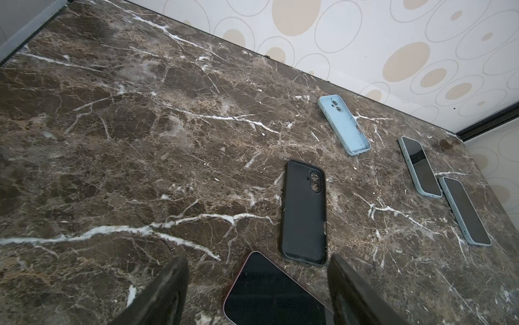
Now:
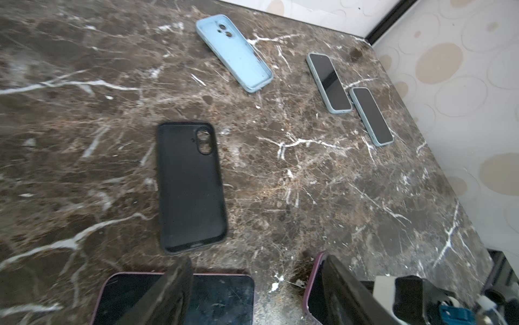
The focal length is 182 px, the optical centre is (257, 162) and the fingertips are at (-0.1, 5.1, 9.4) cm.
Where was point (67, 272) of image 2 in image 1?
[226, 237]
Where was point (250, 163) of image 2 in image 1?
[346, 211]
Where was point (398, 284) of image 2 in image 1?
out of view
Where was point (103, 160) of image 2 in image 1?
[254, 173]
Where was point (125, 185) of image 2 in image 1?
[263, 193]
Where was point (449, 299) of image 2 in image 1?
out of view
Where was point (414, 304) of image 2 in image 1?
out of view
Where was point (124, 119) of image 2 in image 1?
[269, 150]
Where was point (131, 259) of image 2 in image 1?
[260, 248]
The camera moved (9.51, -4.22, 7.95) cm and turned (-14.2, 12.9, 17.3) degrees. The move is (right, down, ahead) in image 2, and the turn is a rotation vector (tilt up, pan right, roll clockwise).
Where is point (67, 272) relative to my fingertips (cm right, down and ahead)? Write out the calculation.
Same point in image 1: (226, 237)
Lens distortion: small
With the camera's turn undone = (226, 237) rotated by (14.2, -12.9, -17.3) degrees = (203, 203)
Shift in x = 203 - 67 = 136 px
Pixels from centre = 203 - 257 = -54 px
Depth = (focal length * move right - pixels from centre * move ahead) / shift = (182 * 9.51 - (-54) * 7.95) / 136 = (1730.82 - (-429.3)) / 136 = 2160.12 / 136 = 15.9 cm
Right of the camera: about -16.6 cm
Down from the camera: about 9.0 cm
Offset = (right, down, depth) - fingertips = (-16.6, 9.0, 15.9) - (-0.1, 5.1, 9.4) = (-16.5, 3.9, 6.5) cm
Would closing now pinch that exact spot? no
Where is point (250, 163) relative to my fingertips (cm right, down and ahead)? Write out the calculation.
Same point in image 1: (346, 211)
Lens distortion: small
With the camera's turn undone = (346, 211) rotated by (14.2, -12.9, -17.3) degrees = (302, 143)
Shift in x = 302 - 250 = 52 px
Pixels from centre = 302 - 257 = 45 px
Depth = (focal length * move right - pixels from centre * move ahead) / shift = (182 * 9.51 - 45 * 7.95) / 52 = (1730.82 - 357.75) / 52 = 1373.07 / 52 = 26.4 cm
Right of the camera = (x - centre x) * depth / focal length = (250 - 257) * 26.4 / 182 = -1.0 cm
Down from the camera = (y - centre y) * depth / focal length = (163 - 162) * 26.4 / 182 = 0.1 cm
Offset = (right, down, depth) - fingertips = (-1.0, 0.1, 26.4) - (-0.1, 5.1, 9.4) = (-0.9, -5.0, 17.0) cm
Would closing now pinch that exact spot? no
